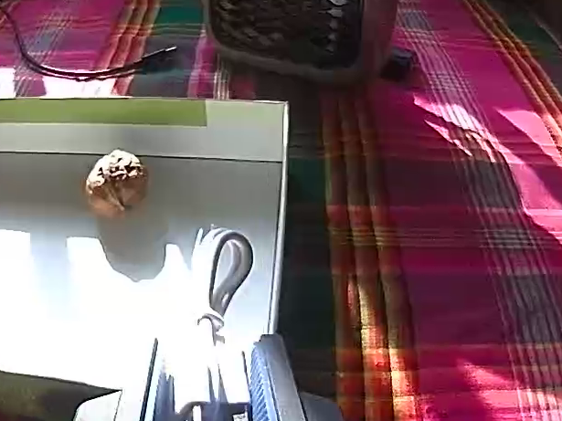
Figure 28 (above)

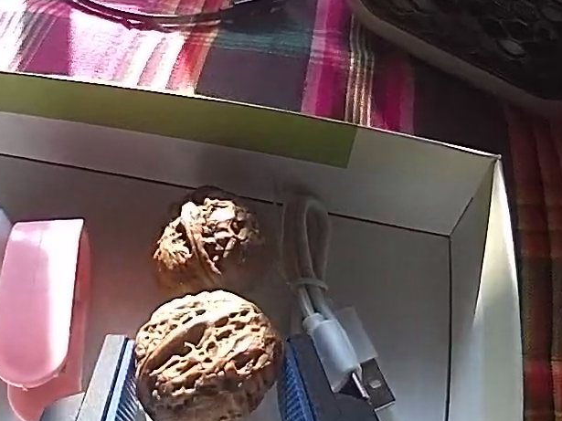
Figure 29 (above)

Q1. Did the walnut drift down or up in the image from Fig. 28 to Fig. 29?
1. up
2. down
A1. 2

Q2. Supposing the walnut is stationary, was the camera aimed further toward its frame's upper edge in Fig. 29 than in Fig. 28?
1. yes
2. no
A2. 1

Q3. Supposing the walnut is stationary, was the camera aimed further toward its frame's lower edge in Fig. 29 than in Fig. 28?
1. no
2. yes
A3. 1

